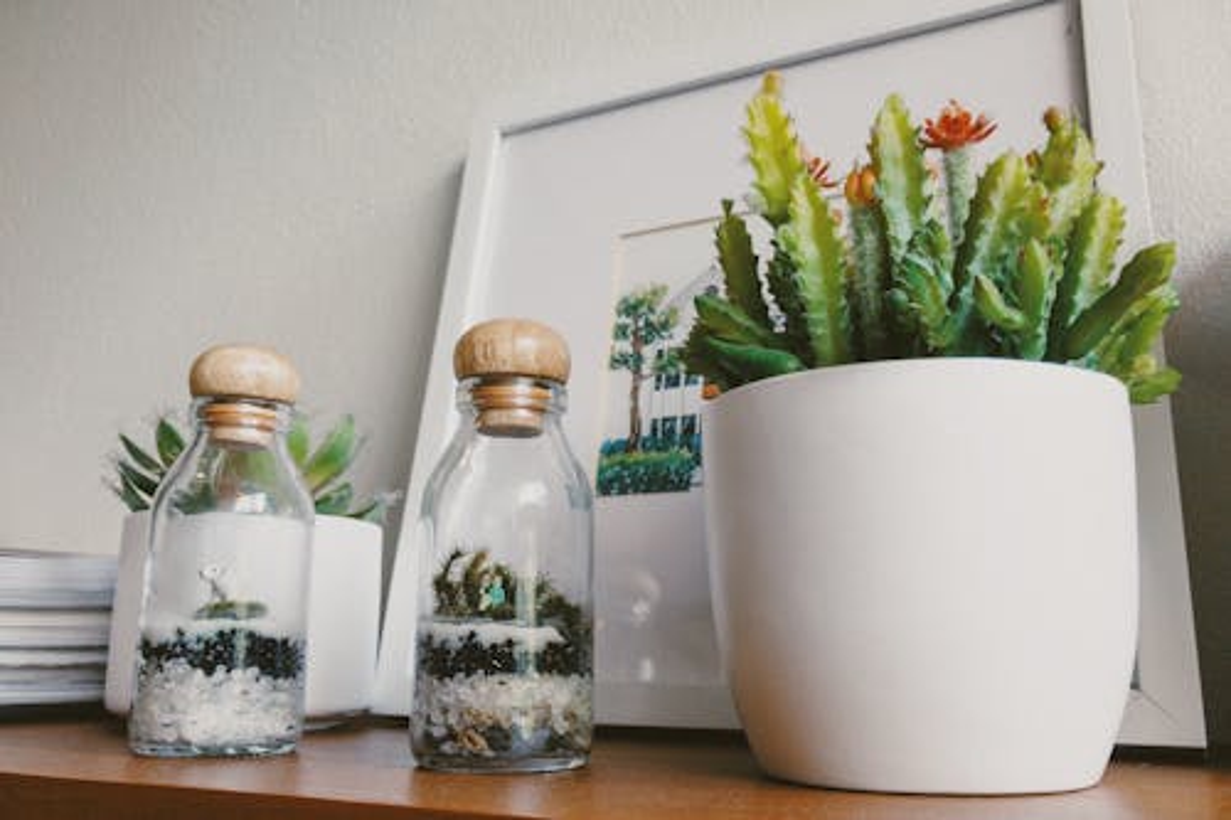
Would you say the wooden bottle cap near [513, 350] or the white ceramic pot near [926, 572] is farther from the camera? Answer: The wooden bottle cap
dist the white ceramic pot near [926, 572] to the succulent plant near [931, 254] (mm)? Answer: Approximately 102 mm
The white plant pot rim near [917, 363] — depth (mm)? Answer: Approximately 506 mm
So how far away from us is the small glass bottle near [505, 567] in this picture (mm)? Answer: Approximately 575 mm
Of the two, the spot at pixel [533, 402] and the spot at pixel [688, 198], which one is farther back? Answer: The spot at pixel [688, 198]
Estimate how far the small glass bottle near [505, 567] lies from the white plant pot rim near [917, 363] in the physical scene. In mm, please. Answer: Approximately 160 mm
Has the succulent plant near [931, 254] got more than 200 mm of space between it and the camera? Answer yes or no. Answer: Yes
